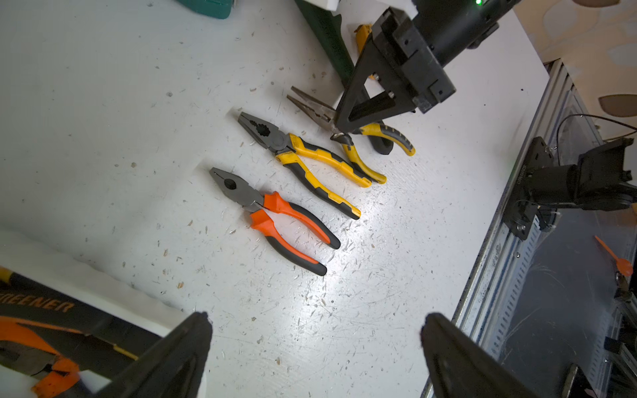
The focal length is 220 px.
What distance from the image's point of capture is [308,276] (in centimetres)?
26.3

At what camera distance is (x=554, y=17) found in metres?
0.47

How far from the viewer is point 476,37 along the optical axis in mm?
171

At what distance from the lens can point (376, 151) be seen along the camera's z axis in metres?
0.30

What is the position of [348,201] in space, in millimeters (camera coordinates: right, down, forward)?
(41, 5, 285)

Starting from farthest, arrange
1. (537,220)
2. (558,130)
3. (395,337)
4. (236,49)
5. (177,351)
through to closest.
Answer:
1. (558,130)
2. (537,220)
3. (395,337)
4. (236,49)
5. (177,351)

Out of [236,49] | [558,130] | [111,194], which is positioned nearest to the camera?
[111,194]

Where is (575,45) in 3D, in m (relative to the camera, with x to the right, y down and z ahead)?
(0.562, -0.309, 0.481)

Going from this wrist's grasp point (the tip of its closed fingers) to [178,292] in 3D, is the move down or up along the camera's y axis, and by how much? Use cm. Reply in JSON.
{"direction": "down", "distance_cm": 3.5}

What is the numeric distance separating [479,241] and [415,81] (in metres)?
0.33

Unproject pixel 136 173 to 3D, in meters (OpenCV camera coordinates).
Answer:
(-0.165, -0.021, 0.203)

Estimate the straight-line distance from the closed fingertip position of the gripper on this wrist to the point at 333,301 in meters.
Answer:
0.19

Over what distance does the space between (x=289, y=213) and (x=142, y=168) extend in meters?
0.14

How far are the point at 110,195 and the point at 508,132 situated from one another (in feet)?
1.97

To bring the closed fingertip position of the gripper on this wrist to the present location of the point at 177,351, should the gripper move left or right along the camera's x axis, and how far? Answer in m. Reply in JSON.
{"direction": "left", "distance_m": 0.046}

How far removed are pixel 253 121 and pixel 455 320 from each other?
0.41 m

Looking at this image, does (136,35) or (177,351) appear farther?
(136,35)

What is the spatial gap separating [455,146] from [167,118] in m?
0.40

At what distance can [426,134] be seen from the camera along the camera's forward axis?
341 millimetres

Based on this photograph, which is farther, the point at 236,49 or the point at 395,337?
the point at 395,337

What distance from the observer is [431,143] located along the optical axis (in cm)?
34.3

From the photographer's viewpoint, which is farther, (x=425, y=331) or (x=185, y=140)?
(x=185, y=140)

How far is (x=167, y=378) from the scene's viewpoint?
0.07 m

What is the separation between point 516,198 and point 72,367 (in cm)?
61.9

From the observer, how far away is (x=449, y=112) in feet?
1.18

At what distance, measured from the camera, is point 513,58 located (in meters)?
0.43

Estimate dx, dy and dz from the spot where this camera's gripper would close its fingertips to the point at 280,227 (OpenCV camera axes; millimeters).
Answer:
(-41, -19, 156)
